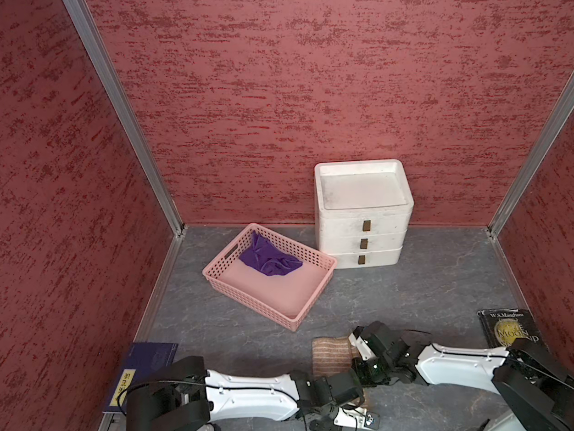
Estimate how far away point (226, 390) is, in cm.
48.0
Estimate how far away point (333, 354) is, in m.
0.91
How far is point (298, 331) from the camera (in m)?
0.96
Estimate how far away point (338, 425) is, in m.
0.72
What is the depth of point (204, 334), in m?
0.96
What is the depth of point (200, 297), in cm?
104.1
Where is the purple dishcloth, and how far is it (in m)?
(263, 256), 1.100 m
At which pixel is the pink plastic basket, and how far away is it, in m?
(287, 299), 1.039 m
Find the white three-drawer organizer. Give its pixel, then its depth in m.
(360, 229), 0.977 m
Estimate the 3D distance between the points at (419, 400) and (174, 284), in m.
0.81
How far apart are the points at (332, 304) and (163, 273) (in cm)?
60.9
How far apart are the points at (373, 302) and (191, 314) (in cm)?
55.9
